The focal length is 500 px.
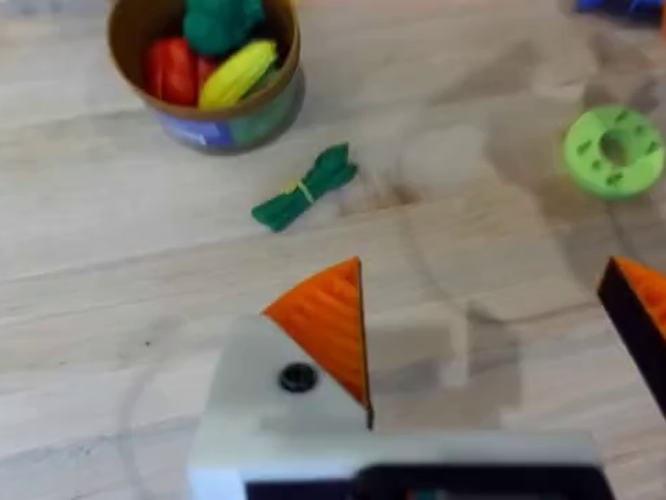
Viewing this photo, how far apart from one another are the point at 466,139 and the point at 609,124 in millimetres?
130

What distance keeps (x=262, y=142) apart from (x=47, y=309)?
0.226 m

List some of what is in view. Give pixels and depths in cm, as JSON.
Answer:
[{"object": "dark-green vegetable", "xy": [304, 190], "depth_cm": 43.1}, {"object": "bucket", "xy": [211, 117], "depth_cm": 37.6}]

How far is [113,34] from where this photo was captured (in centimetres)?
38.6

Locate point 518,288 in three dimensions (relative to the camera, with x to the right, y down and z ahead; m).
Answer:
(0.162, 0.033, 0.432)

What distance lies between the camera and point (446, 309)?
1.406 feet

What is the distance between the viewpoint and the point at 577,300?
1.408ft

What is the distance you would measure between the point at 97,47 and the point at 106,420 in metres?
0.334

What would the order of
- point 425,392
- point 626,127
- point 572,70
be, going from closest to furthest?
point 425,392, point 626,127, point 572,70

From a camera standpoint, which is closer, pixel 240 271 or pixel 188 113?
pixel 188 113

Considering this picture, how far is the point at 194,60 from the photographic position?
0.414 metres

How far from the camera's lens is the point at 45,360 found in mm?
423

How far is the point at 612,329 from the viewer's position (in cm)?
42.3

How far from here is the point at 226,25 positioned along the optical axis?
0.389 meters

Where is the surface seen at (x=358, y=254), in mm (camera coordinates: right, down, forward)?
(23, 4, 440)

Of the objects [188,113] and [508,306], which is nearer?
[188,113]

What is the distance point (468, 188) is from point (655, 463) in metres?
0.279

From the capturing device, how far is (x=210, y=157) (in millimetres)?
462
